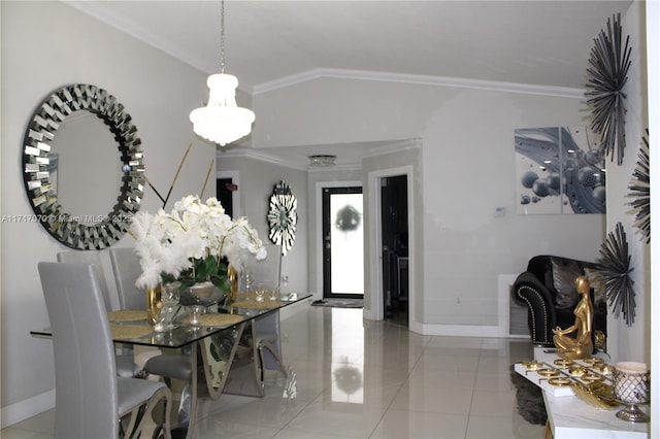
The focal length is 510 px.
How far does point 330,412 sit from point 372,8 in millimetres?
3045

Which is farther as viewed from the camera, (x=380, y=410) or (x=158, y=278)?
(x=380, y=410)

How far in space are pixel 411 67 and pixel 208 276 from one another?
362 cm

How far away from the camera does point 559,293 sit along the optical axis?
4.90 meters

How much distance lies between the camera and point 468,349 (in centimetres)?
525

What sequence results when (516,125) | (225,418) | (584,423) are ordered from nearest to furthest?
(584,423)
(225,418)
(516,125)

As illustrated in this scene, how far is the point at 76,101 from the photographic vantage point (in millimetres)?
3826

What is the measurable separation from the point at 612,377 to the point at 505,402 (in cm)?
167

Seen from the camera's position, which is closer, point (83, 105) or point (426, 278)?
point (83, 105)

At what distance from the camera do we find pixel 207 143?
5.61 metres

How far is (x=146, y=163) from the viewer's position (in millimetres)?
4676

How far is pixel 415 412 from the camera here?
347 cm

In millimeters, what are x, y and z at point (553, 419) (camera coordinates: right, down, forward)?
(871, 782, 1992)

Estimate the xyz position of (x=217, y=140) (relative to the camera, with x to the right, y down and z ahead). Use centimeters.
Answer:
(-80, -56, 364)

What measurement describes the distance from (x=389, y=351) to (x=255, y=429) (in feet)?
7.40

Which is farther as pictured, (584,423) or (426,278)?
(426,278)

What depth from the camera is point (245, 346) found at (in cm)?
370

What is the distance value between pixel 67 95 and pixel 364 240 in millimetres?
4262

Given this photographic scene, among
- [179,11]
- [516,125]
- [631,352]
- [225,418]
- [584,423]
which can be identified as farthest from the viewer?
[516,125]

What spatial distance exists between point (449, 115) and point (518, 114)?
0.76m

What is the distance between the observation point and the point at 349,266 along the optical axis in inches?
346

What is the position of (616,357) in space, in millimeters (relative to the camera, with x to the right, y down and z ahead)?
(1394, 671, 2488)

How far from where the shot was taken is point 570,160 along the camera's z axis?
5.65 m
